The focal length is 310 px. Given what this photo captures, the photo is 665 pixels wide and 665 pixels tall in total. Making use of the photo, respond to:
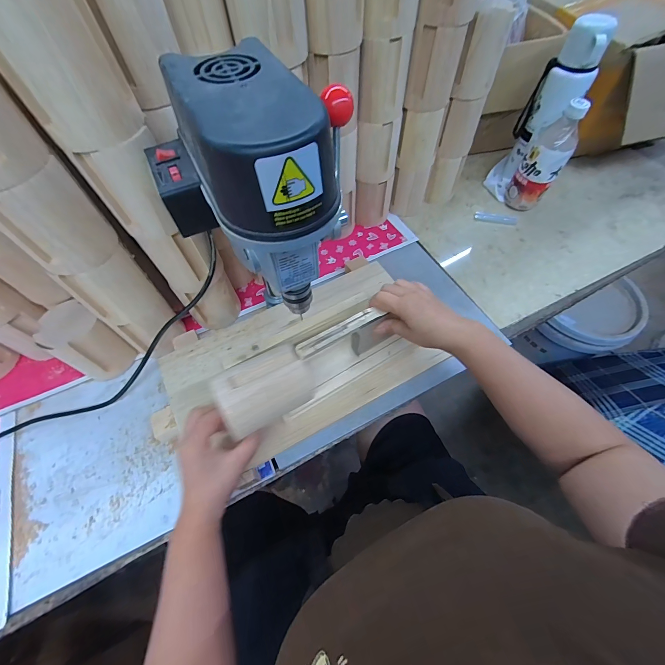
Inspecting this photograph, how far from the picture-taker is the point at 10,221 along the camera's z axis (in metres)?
0.28

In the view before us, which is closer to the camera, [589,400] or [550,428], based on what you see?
[550,428]

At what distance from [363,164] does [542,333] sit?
0.76 metres

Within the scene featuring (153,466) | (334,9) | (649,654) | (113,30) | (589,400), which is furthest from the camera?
(589,400)

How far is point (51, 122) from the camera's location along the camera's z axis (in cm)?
25.9

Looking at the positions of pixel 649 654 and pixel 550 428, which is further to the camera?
pixel 550 428

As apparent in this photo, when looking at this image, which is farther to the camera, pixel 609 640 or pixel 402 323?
pixel 402 323

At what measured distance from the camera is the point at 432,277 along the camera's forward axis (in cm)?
56.1

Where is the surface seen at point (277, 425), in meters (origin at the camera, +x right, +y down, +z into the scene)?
(-0.071, 0.120, 0.406)

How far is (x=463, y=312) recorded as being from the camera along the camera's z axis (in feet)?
1.73

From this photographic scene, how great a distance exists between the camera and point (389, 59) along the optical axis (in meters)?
0.41

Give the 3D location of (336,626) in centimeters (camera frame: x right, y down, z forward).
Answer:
(0.3, 19.8, 21.2)

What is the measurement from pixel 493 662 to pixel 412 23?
0.60 meters

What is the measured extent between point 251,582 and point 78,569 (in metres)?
0.21

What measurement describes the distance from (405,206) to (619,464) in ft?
1.72

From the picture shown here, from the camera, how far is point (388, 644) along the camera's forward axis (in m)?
0.18

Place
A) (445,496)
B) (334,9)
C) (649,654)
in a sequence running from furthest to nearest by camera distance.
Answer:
1. (445,496)
2. (334,9)
3. (649,654)

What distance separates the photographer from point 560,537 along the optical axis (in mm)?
222

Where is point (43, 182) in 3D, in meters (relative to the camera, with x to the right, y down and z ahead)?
(-0.250, -0.130, 0.271)

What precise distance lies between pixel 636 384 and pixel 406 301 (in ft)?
2.25

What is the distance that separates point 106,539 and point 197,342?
0.26 meters

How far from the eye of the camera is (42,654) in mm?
813

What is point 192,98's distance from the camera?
19.9cm
